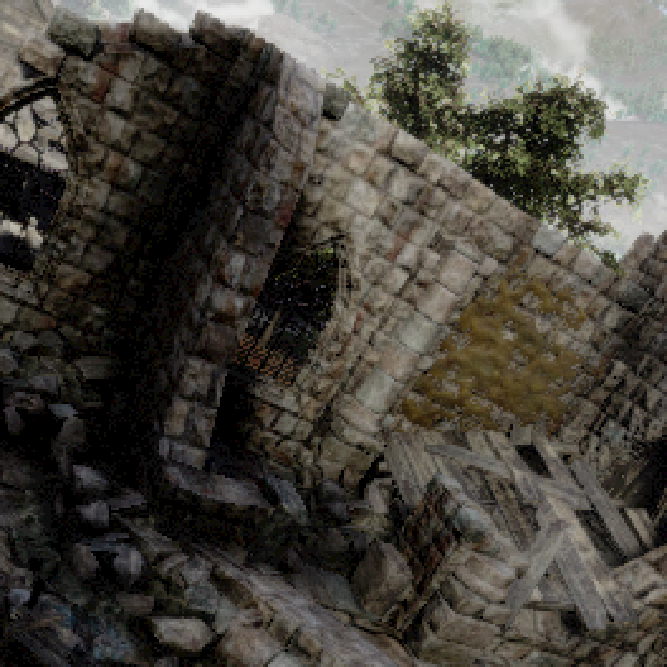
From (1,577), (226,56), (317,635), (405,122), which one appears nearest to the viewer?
(1,577)

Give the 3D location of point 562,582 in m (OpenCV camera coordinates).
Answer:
(3.85, 4.31, 13.93)

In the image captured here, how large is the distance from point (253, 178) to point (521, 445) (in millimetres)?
9241

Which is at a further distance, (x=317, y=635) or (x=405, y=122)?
(x=405, y=122)

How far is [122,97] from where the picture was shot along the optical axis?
1264 centimetres

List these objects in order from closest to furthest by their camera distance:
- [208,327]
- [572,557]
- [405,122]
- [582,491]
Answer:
[208,327], [572,557], [582,491], [405,122]

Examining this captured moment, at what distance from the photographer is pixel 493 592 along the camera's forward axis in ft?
37.3

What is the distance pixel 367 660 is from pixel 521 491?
763 cm

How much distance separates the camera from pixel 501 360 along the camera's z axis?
17.0 metres

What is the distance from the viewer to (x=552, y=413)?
18.1 meters

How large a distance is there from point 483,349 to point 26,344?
8.85 m

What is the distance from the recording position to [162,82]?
12795 millimetres

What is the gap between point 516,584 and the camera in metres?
13.4

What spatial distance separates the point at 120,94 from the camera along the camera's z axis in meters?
12.6

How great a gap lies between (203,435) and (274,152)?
12.4ft

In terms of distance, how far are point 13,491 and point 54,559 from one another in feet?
4.68

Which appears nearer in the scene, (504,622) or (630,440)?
(504,622)

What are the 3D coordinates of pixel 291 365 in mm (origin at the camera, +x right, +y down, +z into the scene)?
(-1729, 1379, 31477)

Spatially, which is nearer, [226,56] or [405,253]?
[226,56]

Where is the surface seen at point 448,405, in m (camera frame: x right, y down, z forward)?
(2.25, 1.59, 17.03)

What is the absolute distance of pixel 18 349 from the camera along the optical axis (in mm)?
12564

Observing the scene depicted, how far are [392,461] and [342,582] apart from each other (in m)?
4.21

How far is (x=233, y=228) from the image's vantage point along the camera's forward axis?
11.1 metres
